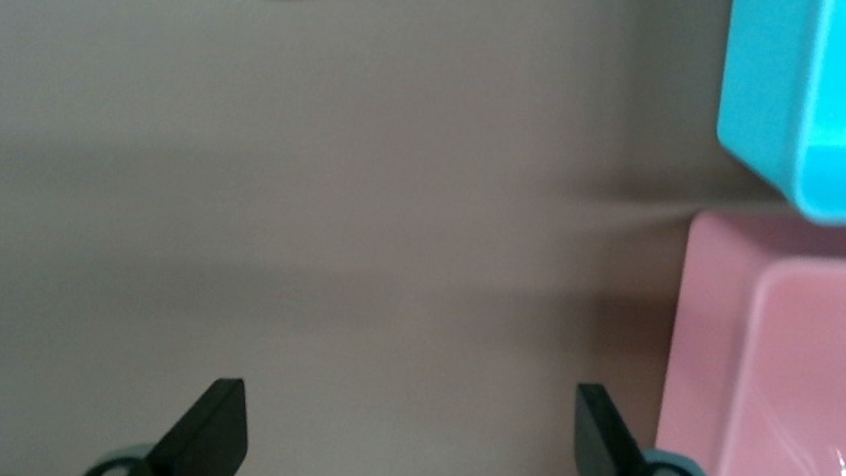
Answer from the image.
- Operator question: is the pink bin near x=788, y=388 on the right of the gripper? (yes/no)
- yes
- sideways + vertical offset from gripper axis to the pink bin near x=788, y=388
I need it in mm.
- Shift 239mm right and 97mm down.
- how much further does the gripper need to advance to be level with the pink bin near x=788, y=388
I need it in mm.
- 198mm or so.
